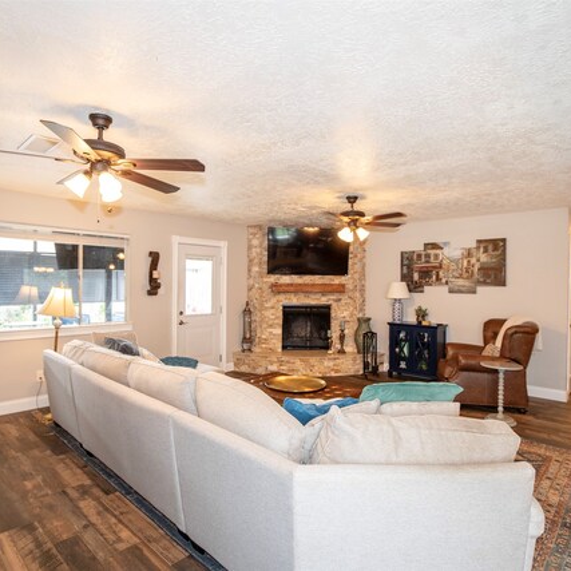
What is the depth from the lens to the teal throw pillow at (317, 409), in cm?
204.7
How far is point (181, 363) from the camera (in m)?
4.000
